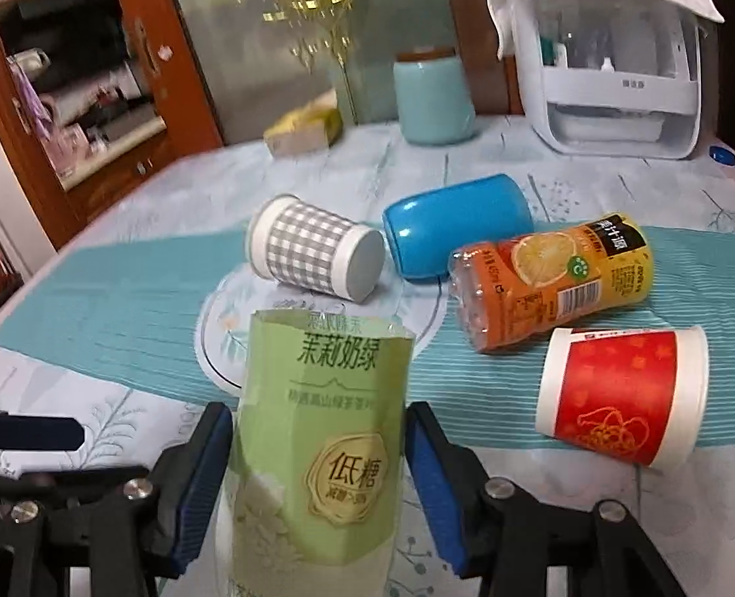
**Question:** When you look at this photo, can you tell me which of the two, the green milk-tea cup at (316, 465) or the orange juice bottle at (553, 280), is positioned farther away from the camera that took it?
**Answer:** The orange juice bottle

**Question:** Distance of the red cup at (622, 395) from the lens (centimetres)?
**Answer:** 14.0 centimetres

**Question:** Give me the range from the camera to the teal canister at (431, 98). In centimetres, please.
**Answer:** 49.2 centimetres

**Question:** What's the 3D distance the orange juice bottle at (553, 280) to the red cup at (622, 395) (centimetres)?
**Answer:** 8.1 centimetres

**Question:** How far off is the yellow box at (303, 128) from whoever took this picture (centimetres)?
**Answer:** 58.6 centimetres

